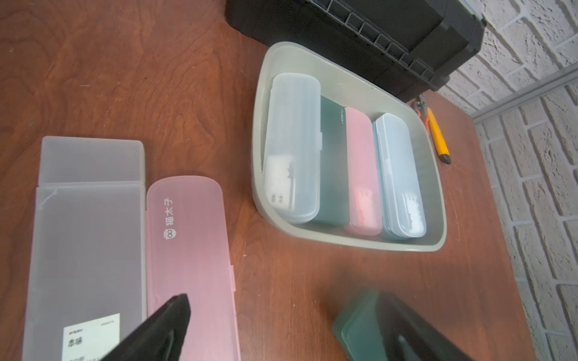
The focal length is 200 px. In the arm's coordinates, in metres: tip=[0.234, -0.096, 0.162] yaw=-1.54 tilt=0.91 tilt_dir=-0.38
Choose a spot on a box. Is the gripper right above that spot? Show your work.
Box: pixel (259, 124)
Going straight down, the gripper lands at: (225, 279)
Gap right in the picture ≈ 0.013 m
Gap up in the picture ≈ 0.150 m
Picture right, in the arm's axes = (cos(yaw), sin(yaw)) = (cos(-1.54), sin(-1.54)) = (0.031, -1.000)
Picture up, in the arm's axes = (-sin(yaw), cos(yaw)) = (1.000, 0.031)
Move = gap right * picture right + gap up * picture up = 0.013 * (0.031, -1.000) + 0.150 * (1.000, 0.031) = (0.150, -0.008) m
Goal = tip + move = (0.234, -0.096) + (0.150, -0.008) = (0.384, -0.104) m
Length of the move = sqrt(0.150^2 + (-0.008)^2) = 0.150 m
Lined up (within 0.02 m)? 0.150 >= 0.02, so no
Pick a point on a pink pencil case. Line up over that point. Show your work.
Pink pencil case: pixel (191, 250)
Going straight down, the gripper lands at: (225, 279)
Gap right in the picture ≈ -0.036 m
Gap up in the picture ≈ 0.026 m
Picture right, in the arm's axes = (cos(yaw), sin(yaw)) = (cos(-1.54), sin(-1.54)) = (0.031, -1.000)
Picture up, in the arm's axes = (-sin(yaw), cos(yaw)) = (1.000, 0.031)
Move = gap right * picture right + gap up * picture up = -0.036 * (0.031, -1.000) + 0.026 * (1.000, 0.031) = (0.025, 0.037) m
Goal = tip + move = (0.234, -0.096) + (0.025, 0.037) = (0.259, -0.059) m
Length of the move = sqrt(0.025^2 + 0.037^2) = 0.045 m
Lined up before the move (within 0.02 m)? 0.045 >= 0.02, so no
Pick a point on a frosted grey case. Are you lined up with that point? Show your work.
Frosted grey case: pixel (87, 234)
Going straight down, the gripper lands at: (225, 279)
Gap right in the picture ≈ -0.118 m
Gap up in the picture ≈ 0.037 m
Picture right, in the arm's axes = (cos(yaw), sin(yaw)) = (cos(-1.54), sin(-1.54)) = (0.031, -1.000)
Picture up, in the arm's axes = (-sin(yaw), cos(yaw)) = (1.000, 0.031)
Move = gap right * picture right + gap up * picture up = -0.118 * (0.031, -1.000) + 0.037 * (1.000, 0.031) = (0.033, 0.119) m
Goal = tip + move = (0.234, -0.096) + (0.033, 0.119) = (0.267, 0.023) m
Length of the move = sqrt(0.033^2 + 0.119^2) = 0.123 m
Lined up (within 0.02 m)? 0.123 >= 0.02, so no
